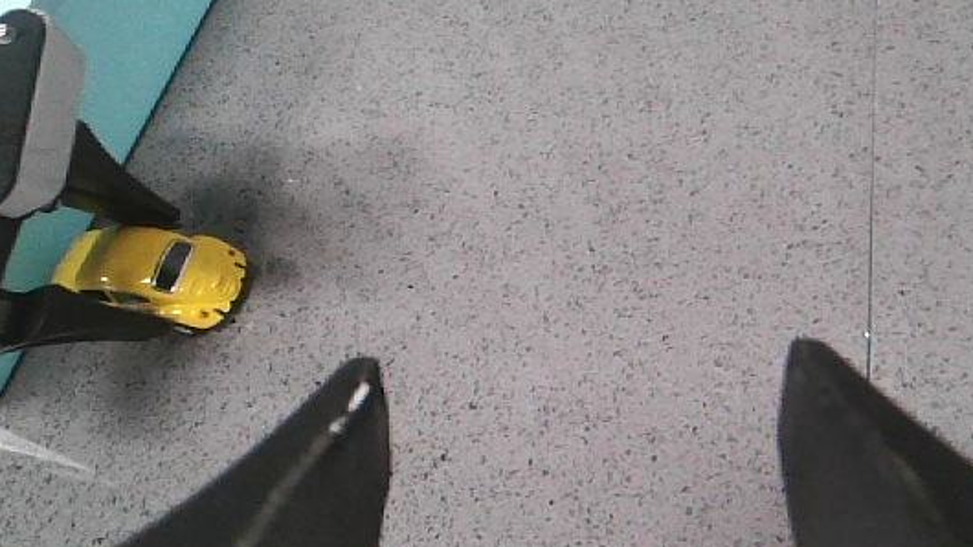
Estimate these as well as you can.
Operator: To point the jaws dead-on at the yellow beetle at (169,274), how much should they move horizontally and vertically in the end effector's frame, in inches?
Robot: left 7.6; down 4.8
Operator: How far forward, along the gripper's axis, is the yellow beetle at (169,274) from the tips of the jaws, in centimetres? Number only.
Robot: 27.6
